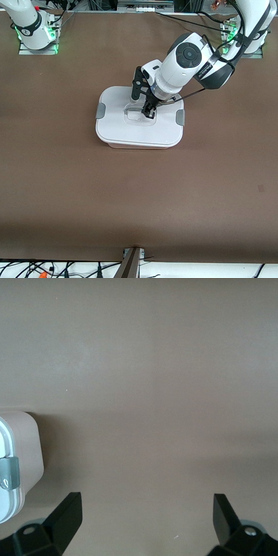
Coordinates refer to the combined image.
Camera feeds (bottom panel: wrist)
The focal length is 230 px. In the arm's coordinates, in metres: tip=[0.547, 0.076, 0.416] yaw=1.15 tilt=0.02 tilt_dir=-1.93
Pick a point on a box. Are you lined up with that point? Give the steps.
Box: at (28, 445)
Spot straight below the gripper: (162, 422)
Gap right in the picture ≈ -0.301 m
Gap up in the picture ≈ -0.038 m
Picture right, in the arm's axes = (cos(yaw), sin(yaw)) = (cos(1.15), sin(1.15)) = (0.408, 0.913)
Picture up, in the arm's axes = (-sin(yaw), cos(yaw)) = (-0.913, 0.408)
Move = gap right * picture right + gap up * picture up = -0.301 * (0.408, 0.913) + (-0.038) * (-0.913, 0.408) = (-0.088, -0.290) m
Goal = tip + move = (0.547, 0.076) + (-0.088, -0.290) = (0.459, -0.214) m
Length of the move = sqrt((-0.088)^2 + (-0.290)^2) = 0.303 m
Lined up (within 0.02 m)? 0.303 >= 0.02, so no
